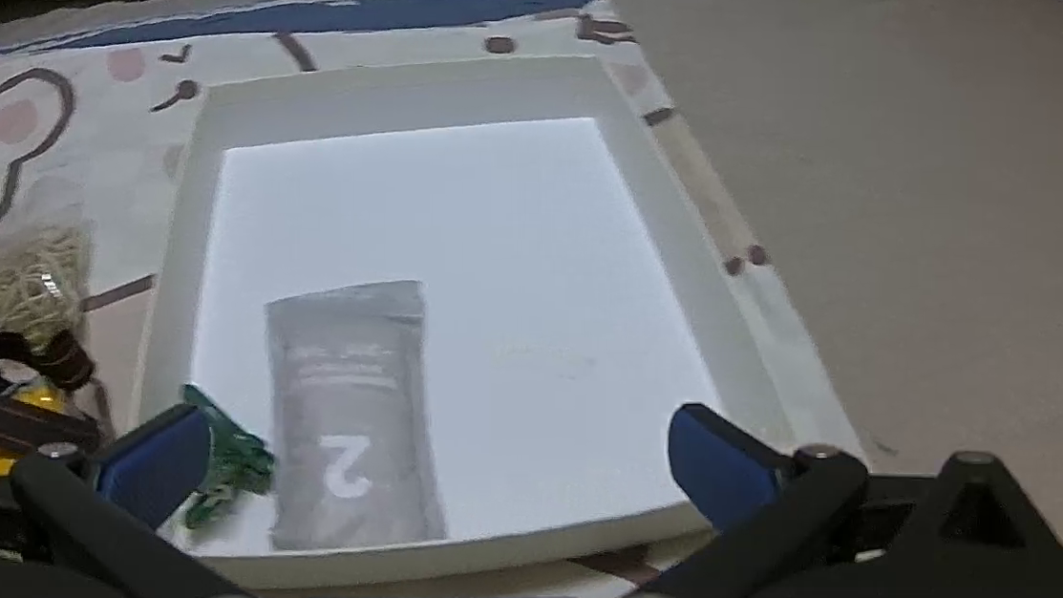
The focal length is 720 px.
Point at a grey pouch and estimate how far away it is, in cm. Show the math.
Position in the image: (347, 353)
Opposite edges: (274, 424), (423, 410)
Size in pixels = √((423 − 274)² + (424 − 410)²) = 150 px
Real size ≈ 6.7 cm
Depth = focal length × real size ÷ size in pixels = 720 × 6.7 ÷ 150 = 32.2 cm
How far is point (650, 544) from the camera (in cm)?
27.3
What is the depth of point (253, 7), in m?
0.617
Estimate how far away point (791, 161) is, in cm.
47.9
